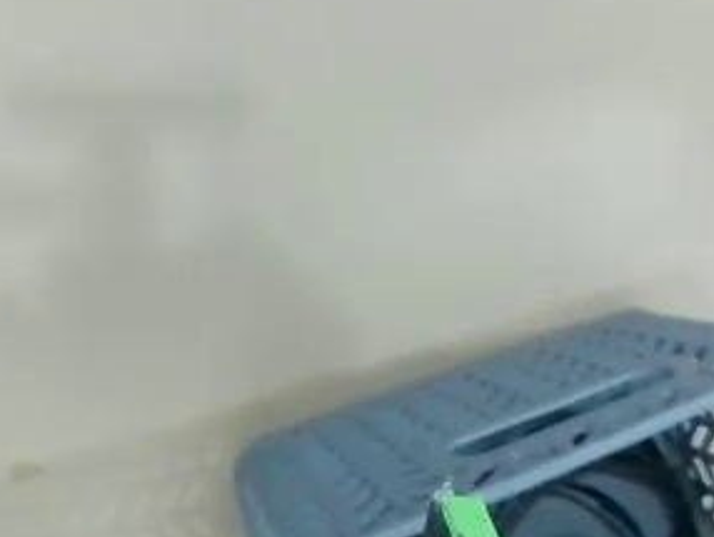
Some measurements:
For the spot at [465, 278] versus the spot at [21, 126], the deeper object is the spot at [465, 278].
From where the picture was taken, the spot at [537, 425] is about 29.8 centimetres away.
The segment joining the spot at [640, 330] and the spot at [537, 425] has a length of 8.8 centimetres.
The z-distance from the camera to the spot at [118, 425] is 32.6 centimetres.
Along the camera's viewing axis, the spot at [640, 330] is 36.0 centimetres out.
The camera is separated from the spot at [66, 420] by 31.9 centimetres.
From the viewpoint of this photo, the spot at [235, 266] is 33.4 centimetres away.
